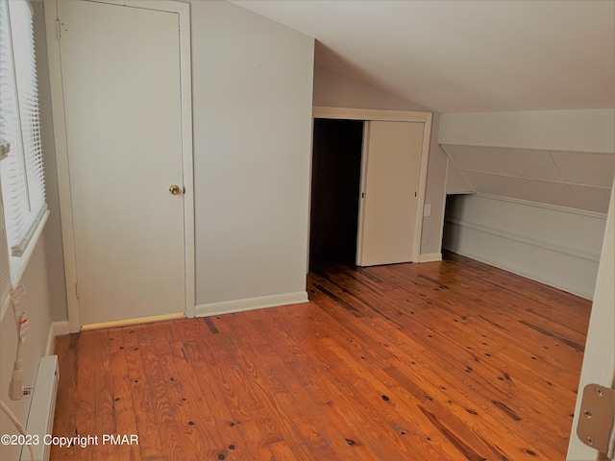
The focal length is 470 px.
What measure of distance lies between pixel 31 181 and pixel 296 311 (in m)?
2.04

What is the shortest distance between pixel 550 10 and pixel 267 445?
2.37 metres

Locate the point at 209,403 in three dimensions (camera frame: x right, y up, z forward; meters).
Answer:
(-0.51, -0.90, 2.42)

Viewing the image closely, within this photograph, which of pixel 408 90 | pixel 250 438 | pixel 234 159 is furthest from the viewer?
pixel 408 90

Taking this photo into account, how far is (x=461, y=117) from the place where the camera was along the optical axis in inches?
176

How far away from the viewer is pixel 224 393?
8.26 ft

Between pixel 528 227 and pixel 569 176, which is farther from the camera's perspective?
pixel 528 227

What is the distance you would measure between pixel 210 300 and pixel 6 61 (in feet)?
7.02

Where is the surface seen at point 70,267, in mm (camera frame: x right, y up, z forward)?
(-1581, -247, 3123)

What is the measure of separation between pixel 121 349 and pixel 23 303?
1.06 m

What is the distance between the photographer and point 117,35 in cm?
296

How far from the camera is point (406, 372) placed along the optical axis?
2.78m

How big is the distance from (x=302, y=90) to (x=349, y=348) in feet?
6.25

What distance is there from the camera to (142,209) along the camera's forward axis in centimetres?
322

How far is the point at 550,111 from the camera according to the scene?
11.3 feet

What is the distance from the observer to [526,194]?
4.54 metres

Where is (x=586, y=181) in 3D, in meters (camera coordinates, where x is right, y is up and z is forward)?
(2.18, 0.39, 3.65)

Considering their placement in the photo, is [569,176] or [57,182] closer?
[57,182]

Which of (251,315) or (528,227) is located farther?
(528,227)

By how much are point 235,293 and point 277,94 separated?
60.4 inches

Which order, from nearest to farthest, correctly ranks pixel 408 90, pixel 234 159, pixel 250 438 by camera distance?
1. pixel 250 438
2. pixel 234 159
3. pixel 408 90

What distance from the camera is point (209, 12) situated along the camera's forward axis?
3156mm

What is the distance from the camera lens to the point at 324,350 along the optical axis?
9.96 feet
